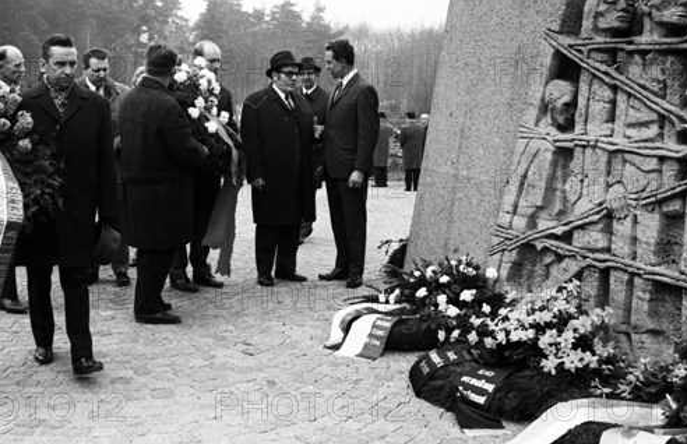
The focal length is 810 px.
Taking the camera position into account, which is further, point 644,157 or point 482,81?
point 482,81

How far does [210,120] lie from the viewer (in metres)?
7.27

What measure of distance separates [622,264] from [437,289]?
150 cm

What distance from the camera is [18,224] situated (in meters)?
4.83

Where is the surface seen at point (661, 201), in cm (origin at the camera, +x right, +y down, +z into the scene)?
(188, -12, 475)

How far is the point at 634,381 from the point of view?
4.46 m

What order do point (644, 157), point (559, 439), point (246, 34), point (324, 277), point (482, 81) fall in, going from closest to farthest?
point (559, 439)
point (644, 157)
point (482, 81)
point (324, 277)
point (246, 34)

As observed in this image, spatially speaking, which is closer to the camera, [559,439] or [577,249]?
[559,439]

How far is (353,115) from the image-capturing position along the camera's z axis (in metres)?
7.69

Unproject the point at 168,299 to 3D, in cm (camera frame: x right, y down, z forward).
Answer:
(-161, 71, 744)

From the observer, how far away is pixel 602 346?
15.7 feet

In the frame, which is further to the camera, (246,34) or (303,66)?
(246,34)

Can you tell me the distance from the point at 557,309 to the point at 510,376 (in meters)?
0.55

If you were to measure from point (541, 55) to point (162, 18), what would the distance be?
27.9 meters

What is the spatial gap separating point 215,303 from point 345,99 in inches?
89.6

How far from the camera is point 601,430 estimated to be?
4.04m

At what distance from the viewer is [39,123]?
5.19 m

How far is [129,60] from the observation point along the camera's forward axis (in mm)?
30008

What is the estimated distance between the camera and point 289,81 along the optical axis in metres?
7.75

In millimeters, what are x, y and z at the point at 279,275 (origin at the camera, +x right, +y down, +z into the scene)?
(-647, 548, 8256)

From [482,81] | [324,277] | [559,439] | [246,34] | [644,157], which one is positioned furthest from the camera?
[246,34]

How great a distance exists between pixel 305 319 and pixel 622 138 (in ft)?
9.82

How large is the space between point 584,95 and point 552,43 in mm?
486
